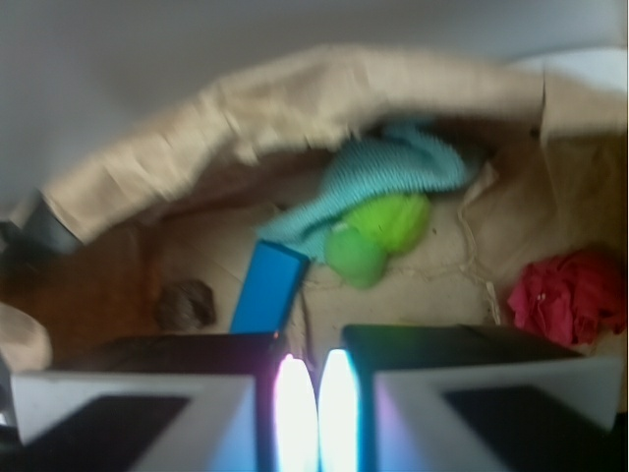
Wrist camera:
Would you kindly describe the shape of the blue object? It is a rectangular block.
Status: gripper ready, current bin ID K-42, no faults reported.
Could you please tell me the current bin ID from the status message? Bin ID K-42
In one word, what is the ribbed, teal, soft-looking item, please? Cloth
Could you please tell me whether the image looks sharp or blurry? The image looks rather soft and blurry.
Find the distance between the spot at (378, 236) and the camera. 188 mm
